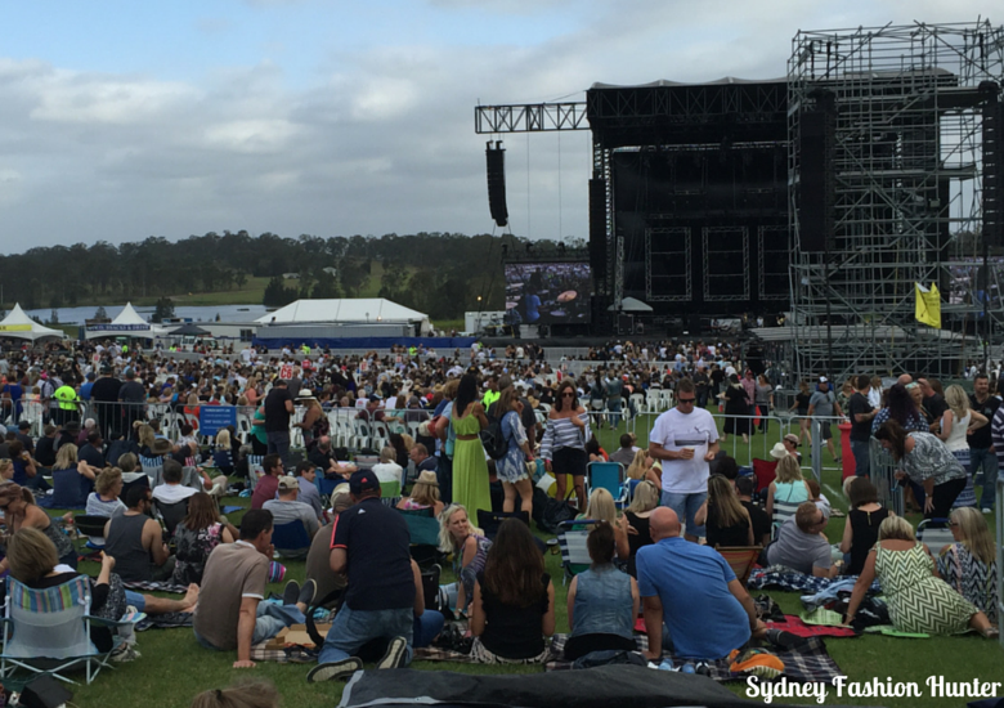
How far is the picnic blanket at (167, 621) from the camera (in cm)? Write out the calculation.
Endpoints: (137, 623), (193, 619)
True span ≈ 35.9 cm
Apparent span = √((193 − 137)² + (623 − 619)²) = 56 px
Focal length ≈ 1020 px
Depth = focal length × true span ÷ apparent span = 1020 × 35.9 ÷ 56 = 653.9 cm
